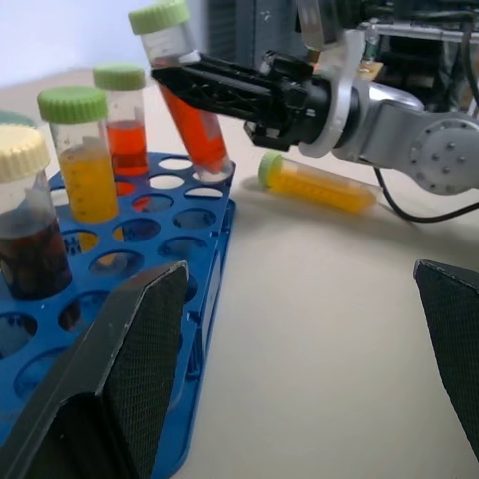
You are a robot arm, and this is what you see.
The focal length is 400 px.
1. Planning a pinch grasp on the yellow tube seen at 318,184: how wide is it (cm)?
3.2 cm
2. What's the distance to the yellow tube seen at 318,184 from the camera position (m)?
0.371 m
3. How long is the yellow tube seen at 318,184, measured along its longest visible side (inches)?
4.4 in
